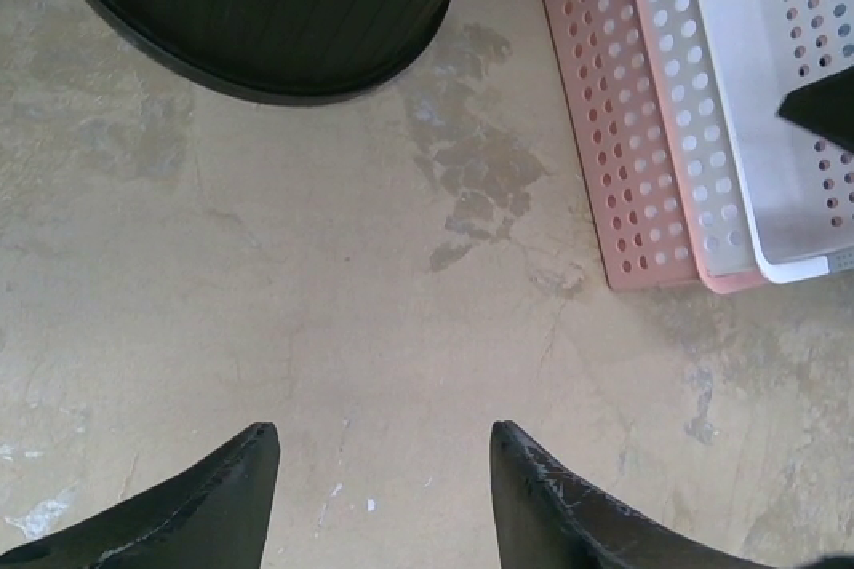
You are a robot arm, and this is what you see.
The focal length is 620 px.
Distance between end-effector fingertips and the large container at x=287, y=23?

21.9 centimeters.

